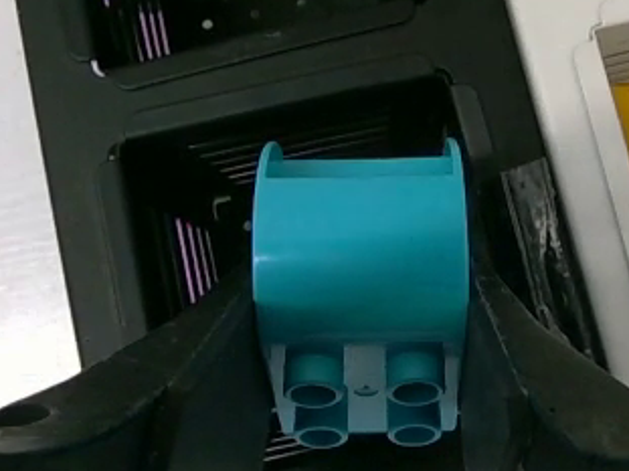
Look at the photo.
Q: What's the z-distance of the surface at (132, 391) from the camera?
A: 89 millimetres
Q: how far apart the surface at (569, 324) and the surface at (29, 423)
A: 118 millimetres
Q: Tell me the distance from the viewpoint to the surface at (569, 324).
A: 164 millimetres
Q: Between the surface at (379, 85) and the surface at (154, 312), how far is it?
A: 69 millimetres
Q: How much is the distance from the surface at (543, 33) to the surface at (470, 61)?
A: 18 millimetres
